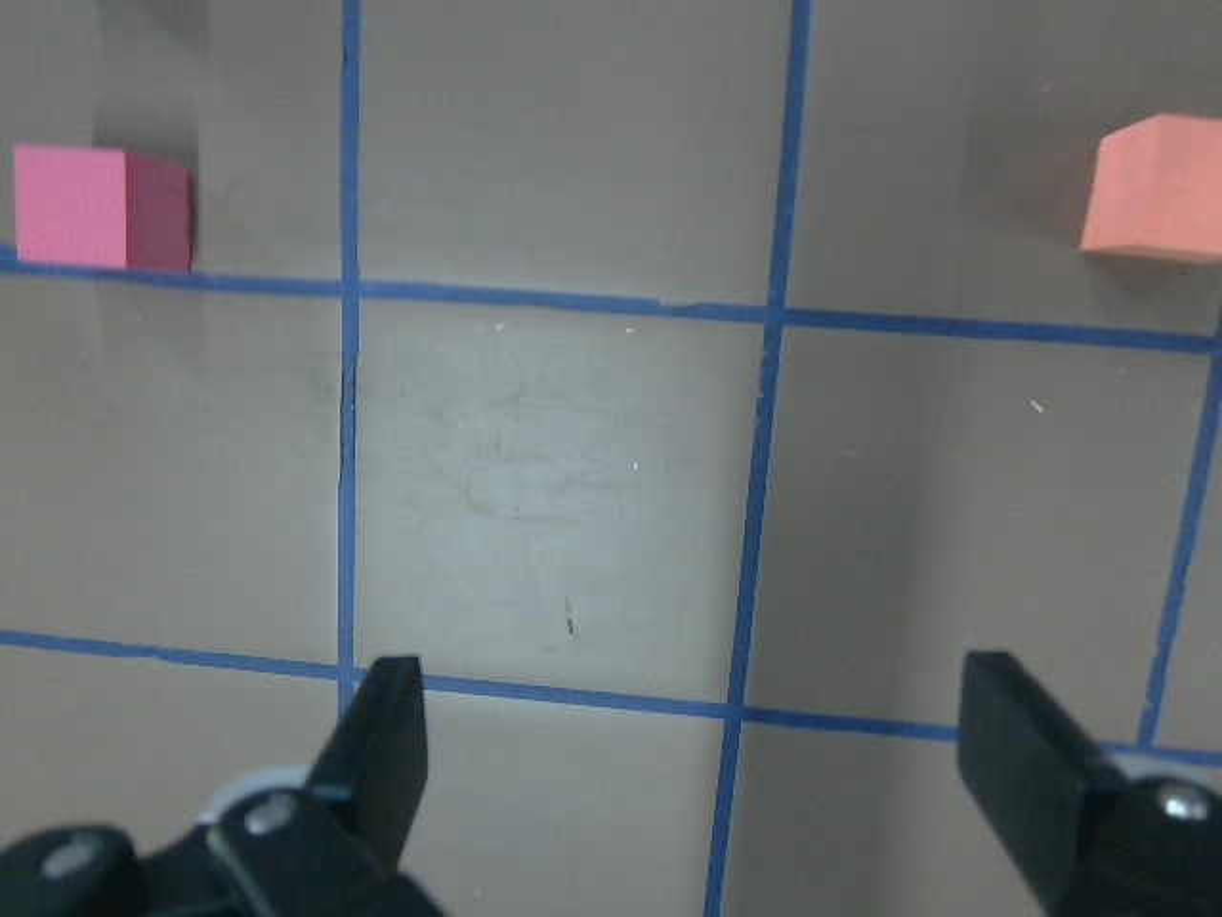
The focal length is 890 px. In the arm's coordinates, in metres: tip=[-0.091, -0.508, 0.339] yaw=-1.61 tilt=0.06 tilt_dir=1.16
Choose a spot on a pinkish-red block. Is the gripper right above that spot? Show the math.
Pinkish-red block: pixel (96, 209)
Spot straight below the gripper: (696, 408)
Error right in the picture: about -0.303 m
Error up in the picture: about 0.113 m
Picture right, in the arm's axes = (cos(yaw), sin(yaw)) = (cos(-1.61), sin(-1.61)) = (-0.039, -0.999)
Picture up, in the arm's axes = (-sin(yaw), cos(yaw)) = (0.999, -0.039)
Move = error right * picture right + error up * picture up = -0.303 * (-0.039, -0.999) + 0.113 * (0.999, -0.039) = (0.125, 0.298) m
Target = tip + move = (-0.091, -0.508) + (0.125, 0.298) = (0.034, -0.210) m
Distance to move = sqrt(0.125^2 + 0.298^2) = 0.323 m
Lined up (within 0.02 m)? 0.323 >= 0.02, so no
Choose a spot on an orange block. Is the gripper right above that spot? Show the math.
Orange block: pixel (1156, 195)
Spot straight below the gripper: (696, 408)
Error right in the picture: about 0.213 m
Error up in the picture: about 0.105 m
Picture right, in the arm's axes = (cos(yaw), sin(yaw)) = (cos(-1.61), sin(-1.61)) = (-0.039, -0.999)
Picture up, in the arm's axes = (-sin(yaw), cos(yaw)) = (0.999, -0.039)
Move = error right * picture right + error up * picture up = 0.213 * (-0.039, -0.999) + 0.105 * (0.999, -0.039) = (0.097, -0.217) m
Target = tip + move = (-0.091, -0.508) + (0.097, -0.217) = (0.006, -0.725) m
Distance to move = sqrt(0.097^2 + (-0.217)^2) = 0.238 m
Lined up (within 0.02 m)? 0.238 >= 0.02, so no
